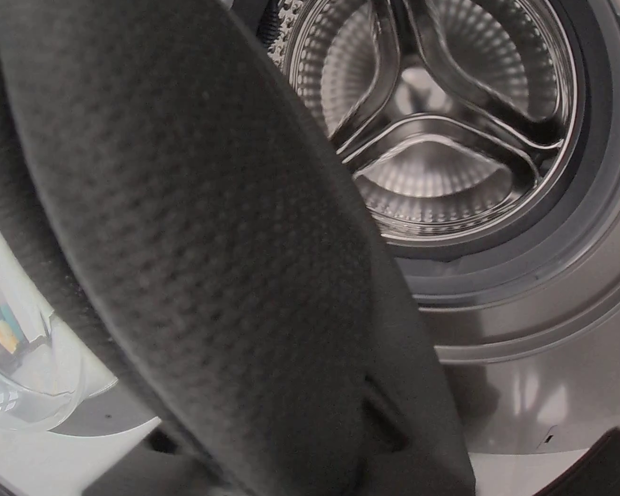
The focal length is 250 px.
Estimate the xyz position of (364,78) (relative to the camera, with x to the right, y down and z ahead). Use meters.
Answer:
(0.101, -0.282, 0.362)

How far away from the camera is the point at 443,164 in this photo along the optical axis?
38.2 centimetres

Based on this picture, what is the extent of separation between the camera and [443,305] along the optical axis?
184 millimetres

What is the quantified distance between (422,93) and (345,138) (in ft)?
0.517

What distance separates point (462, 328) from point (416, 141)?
319mm

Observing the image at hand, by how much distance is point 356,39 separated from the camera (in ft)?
1.102

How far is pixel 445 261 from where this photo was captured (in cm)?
20.8

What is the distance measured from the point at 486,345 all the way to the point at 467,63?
0.373 m

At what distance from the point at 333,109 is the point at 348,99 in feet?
0.118

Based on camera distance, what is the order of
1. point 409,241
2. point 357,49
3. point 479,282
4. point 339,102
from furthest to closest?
point 339,102
point 357,49
point 409,241
point 479,282

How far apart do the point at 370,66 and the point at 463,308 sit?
0.384 metres

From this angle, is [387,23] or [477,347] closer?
[477,347]

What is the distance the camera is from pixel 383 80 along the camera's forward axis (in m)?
0.343

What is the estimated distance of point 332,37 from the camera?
354 mm

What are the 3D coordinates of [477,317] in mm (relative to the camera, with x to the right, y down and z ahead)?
(133, 55, 174)

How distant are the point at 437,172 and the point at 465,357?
0.309 meters

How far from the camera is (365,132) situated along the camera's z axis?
1.351 ft

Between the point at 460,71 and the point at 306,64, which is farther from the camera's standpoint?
the point at 306,64

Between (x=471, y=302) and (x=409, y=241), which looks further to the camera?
(x=409, y=241)

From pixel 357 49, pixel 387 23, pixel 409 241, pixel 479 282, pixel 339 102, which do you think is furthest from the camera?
pixel 339 102

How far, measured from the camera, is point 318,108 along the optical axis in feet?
1.412

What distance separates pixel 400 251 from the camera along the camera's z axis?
24.1 cm

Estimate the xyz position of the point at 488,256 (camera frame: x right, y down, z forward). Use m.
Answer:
(0.143, 0.007, 0.177)
